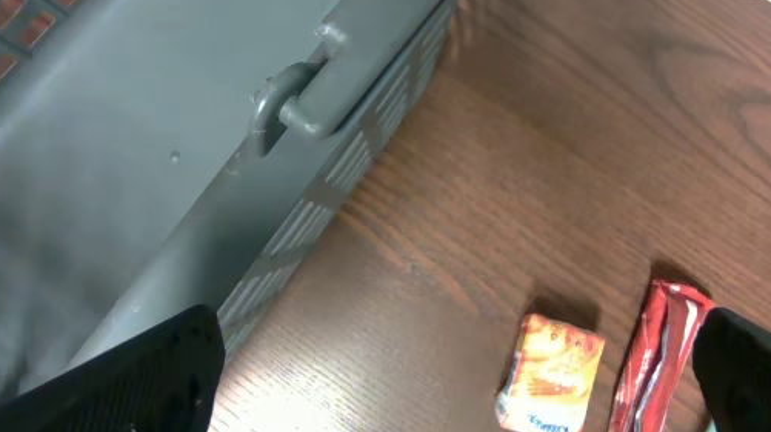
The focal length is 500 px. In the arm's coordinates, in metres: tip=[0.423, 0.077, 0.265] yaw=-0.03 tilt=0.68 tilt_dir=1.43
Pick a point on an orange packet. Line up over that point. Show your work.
Orange packet: pixel (545, 395)
Going straight down, the gripper lands at: (419, 288)
Gap right in the picture ≈ 0.081 m
Gap up in the picture ≈ -0.066 m
Picture right, in the arm's axes = (cos(yaw), sin(yaw)) = (cos(-0.03), sin(-0.03)) = (1.000, -0.030)
Picture up, in the arm's axes = (-sin(yaw), cos(yaw)) = (0.030, 1.000)
Move = gap right · picture right + gap up · picture up = 0.081 · (1.000, -0.030) + (-0.066) · (0.030, 1.000) = (0.079, -0.068) m
Target = tip + move = (0.423, 0.077) + (0.079, -0.068) = (0.502, 0.009) m
Length of the move = √(0.079² + (-0.068)²) = 0.104 m
Lined up to begin with (within 0.02 m)? 0.104 ≥ 0.02, so no
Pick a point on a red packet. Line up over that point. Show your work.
Red packet: pixel (677, 306)
Going straight down, the gripper lands at: (419, 288)
Gap right in the picture ≈ 0.179 m
Gap up in the picture ≈ -0.011 m
Picture right, in the arm's axes = (cos(yaw), sin(yaw)) = (cos(-0.03), sin(-0.03)) = (1.000, -0.030)
Picture up, in the arm's axes = (-sin(yaw), cos(yaw)) = (0.030, 1.000)
Move = gap right · picture right + gap up · picture up = 0.179 · (1.000, -0.030) + (-0.011) · (0.030, 1.000) = (0.179, -0.016) m
Target = tip + move = (0.423, 0.077) + (0.179, -0.016) = (0.602, 0.061) m
Length of the move = √(0.179² + (-0.016)²) = 0.180 m
Lined up to begin with (within 0.02 m)? 0.180 ≥ 0.02, so no
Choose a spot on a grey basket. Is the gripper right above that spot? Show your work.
Grey basket: pixel (179, 19)
Going straight down, the gripper lands at: (419, 288)
Gap right in the picture ≈ -0.169 m
Gap up in the picture ≈ 0.178 m
Picture right, in the arm's axes = (cos(yaw), sin(yaw)) = (cos(-0.03), sin(-0.03)) = (1.000, -0.030)
Picture up, in the arm's axes = (-sin(yaw), cos(yaw)) = (0.030, 1.000)
Move = gap right · picture right + gap up · picture up = -0.169 · (1.000, -0.030) + 0.178 · (0.030, 1.000) = (-0.164, 0.183) m
Target = tip + move = (0.423, 0.077) + (-0.164, 0.183) = (0.259, 0.260) m
Length of the move = √((-0.164)² + 0.183²) = 0.246 m
Lined up (within 0.02 m)? 0.246 ≥ 0.02, so no
